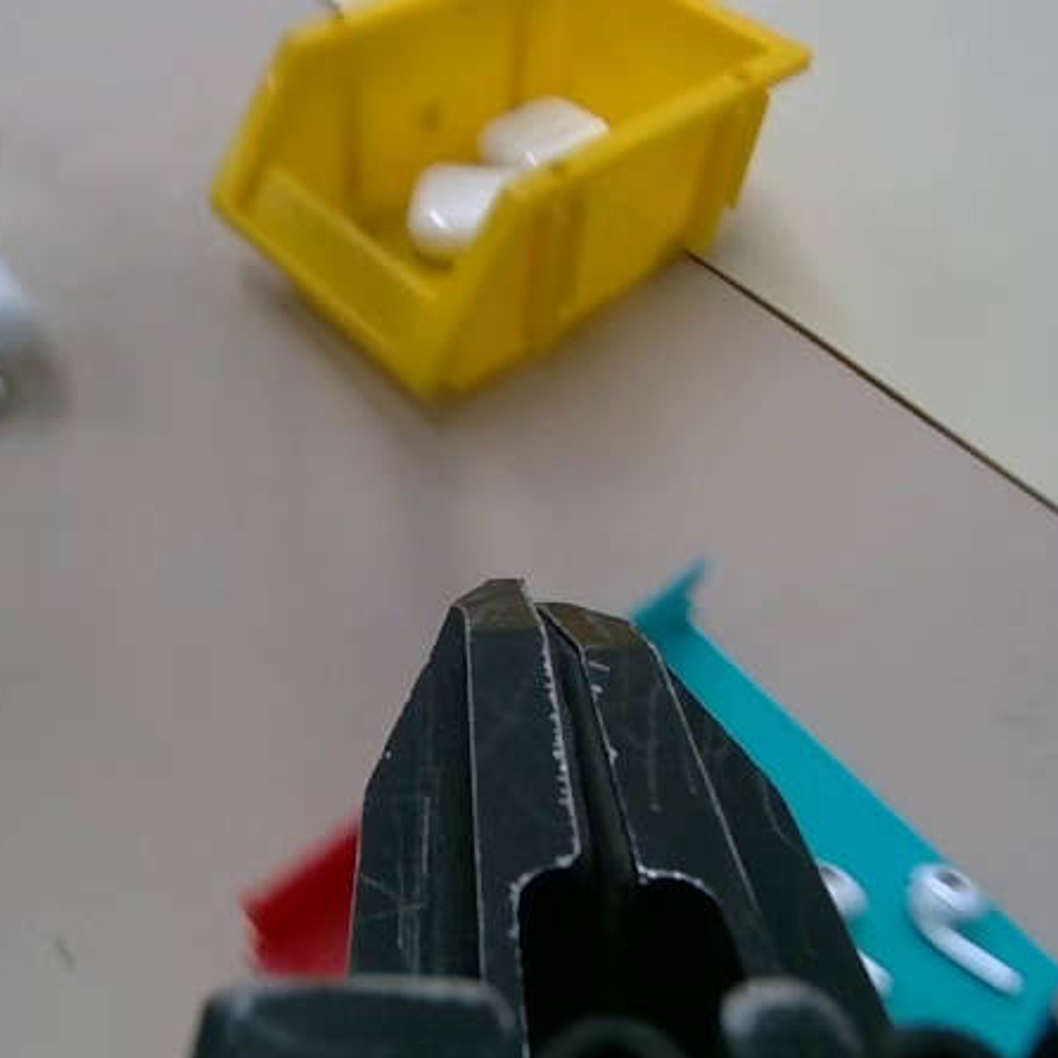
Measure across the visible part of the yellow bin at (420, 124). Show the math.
True size ≈ 15.0 cm
Opposite edges: (278, 52), (678, 255)
Apparent size = sqrt((678 - 278)^2 + (255 - 52)^2) = 449 px
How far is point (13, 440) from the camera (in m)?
0.300
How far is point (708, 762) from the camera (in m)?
0.067
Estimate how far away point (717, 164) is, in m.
0.313
